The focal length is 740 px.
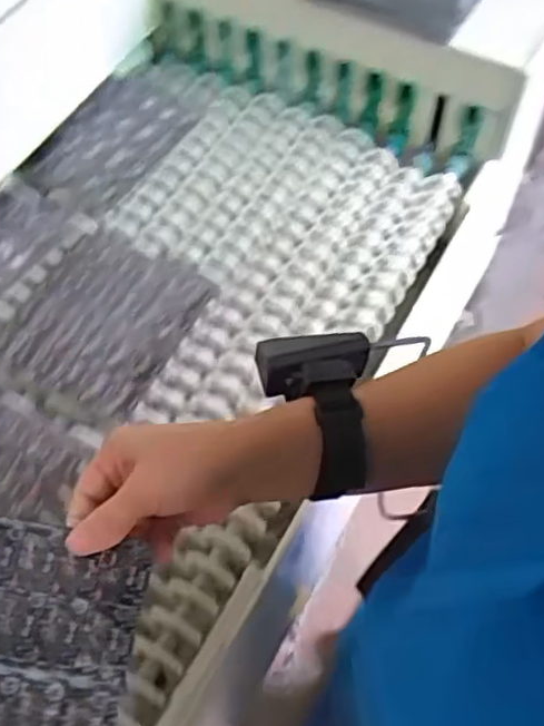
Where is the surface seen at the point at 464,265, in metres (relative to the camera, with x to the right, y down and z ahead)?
(0.275, -0.133, 1.076)

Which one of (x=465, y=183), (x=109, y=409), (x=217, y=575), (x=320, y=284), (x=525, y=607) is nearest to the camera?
(x=525, y=607)

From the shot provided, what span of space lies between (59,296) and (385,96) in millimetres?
399

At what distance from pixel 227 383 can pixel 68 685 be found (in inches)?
12.13

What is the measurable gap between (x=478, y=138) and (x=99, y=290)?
0.413 m

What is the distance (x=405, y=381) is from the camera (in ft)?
1.532

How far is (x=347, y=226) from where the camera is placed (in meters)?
0.754

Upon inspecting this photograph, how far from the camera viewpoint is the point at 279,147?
0.815 m

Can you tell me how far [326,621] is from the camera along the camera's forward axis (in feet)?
4.525

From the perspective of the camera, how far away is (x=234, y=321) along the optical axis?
68.3cm

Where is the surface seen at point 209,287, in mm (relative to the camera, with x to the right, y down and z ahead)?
(-56, -65, 700)

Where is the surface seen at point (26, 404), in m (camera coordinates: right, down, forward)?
(-0.203, 0.038, 0.623)

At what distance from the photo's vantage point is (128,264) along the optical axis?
70.6cm

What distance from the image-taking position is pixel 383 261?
0.726 meters

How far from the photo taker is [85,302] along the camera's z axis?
2.230 ft

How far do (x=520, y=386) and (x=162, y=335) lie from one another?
42.0 cm

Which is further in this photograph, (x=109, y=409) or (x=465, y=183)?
(x=465, y=183)

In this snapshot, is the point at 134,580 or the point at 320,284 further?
the point at 320,284

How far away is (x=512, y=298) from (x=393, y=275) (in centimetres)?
126.8

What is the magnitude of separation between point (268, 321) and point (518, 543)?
0.459 metres

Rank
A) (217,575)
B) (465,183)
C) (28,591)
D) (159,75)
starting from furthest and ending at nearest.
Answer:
(159,75), (465,183), (217,575), (28,591)

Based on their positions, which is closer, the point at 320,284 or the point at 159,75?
the point at 320,284

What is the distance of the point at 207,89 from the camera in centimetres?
87.3
